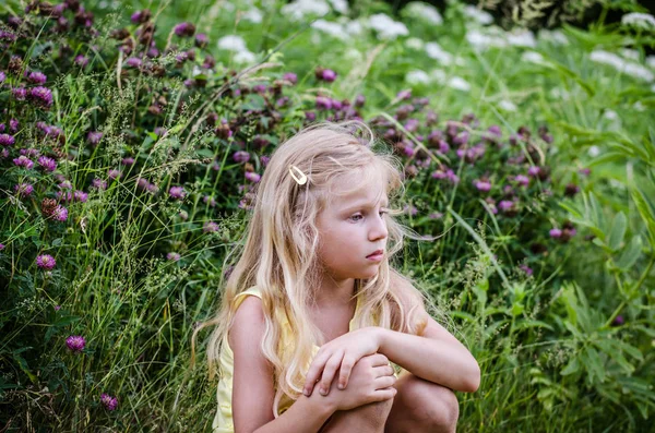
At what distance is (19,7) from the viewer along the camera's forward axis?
2990 millimetres

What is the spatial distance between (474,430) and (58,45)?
6.89 feet

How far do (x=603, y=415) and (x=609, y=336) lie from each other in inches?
12.9

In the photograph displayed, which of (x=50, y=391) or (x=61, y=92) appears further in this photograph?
(x=61, y=92)

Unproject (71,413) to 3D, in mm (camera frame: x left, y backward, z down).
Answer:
(700, -2098, 540)

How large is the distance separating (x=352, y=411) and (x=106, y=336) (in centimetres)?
82

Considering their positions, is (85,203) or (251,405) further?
(85,203)

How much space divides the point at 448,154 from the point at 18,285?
1957 mm

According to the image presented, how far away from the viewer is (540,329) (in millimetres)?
3104

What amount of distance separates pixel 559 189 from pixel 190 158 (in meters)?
2.01

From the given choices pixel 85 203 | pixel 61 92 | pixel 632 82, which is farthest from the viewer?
pixel 632 82

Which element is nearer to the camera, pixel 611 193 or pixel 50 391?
pixel 50 391

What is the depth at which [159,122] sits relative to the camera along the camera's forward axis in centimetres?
287

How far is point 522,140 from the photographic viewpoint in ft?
11.1

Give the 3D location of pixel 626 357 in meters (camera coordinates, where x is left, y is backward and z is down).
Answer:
(-1.24, -3.19, 0.58)

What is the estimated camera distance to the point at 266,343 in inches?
75.5

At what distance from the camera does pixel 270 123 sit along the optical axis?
2.89 metres

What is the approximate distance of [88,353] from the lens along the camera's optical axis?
82.6 inches

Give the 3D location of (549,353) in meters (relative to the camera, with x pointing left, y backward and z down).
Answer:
(-0.77, -2.64, 0.47)

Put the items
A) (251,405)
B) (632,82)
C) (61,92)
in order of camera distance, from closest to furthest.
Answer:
(251,405)
(61,92)
(632,82)

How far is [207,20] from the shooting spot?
364 cm

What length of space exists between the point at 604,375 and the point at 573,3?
6.23 ft

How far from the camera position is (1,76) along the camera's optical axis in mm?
2307
